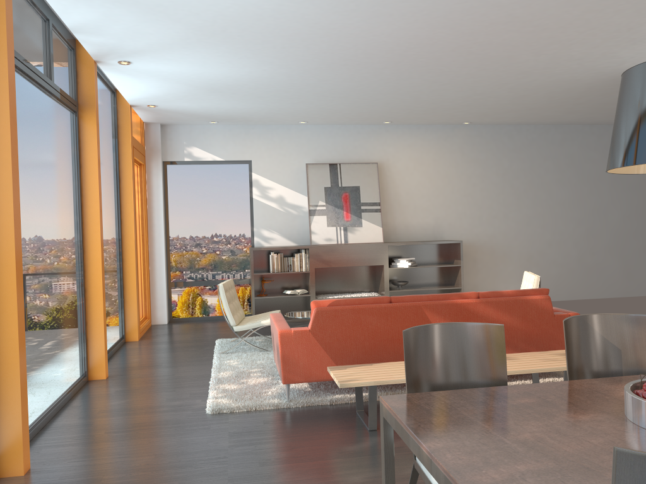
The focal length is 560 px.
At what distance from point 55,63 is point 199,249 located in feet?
14.8

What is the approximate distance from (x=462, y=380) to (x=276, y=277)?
6.62 meters

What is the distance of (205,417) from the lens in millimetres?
4297

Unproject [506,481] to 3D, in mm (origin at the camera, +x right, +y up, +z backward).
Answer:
(505, -674, -1543)

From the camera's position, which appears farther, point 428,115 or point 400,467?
point 428,115

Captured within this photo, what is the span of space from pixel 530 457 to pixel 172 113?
737 cm

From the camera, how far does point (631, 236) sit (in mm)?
10239

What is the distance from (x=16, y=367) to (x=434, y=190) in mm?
7488

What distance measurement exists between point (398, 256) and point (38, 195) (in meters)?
6.15

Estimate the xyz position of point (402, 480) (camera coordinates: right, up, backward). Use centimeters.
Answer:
(45, -136, -313)

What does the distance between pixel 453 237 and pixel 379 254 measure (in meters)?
1.68

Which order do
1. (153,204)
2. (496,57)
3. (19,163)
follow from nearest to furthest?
(19,163) → (496,57) → (153,204)

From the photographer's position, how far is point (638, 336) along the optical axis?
2.68m

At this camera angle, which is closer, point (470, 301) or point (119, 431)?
point (119, 431)

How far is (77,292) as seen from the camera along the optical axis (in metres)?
5.33

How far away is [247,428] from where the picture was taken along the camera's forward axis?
4.04 metres

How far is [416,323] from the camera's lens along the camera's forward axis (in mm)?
4548

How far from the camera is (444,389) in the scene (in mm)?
2555

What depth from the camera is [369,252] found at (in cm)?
875

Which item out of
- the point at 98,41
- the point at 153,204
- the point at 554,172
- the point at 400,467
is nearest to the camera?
the point at 400,467

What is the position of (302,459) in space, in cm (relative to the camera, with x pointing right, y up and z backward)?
(-13, -138, -346)

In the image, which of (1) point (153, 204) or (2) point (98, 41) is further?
(1) point (153, 204)

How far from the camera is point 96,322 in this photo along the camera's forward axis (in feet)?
18.1
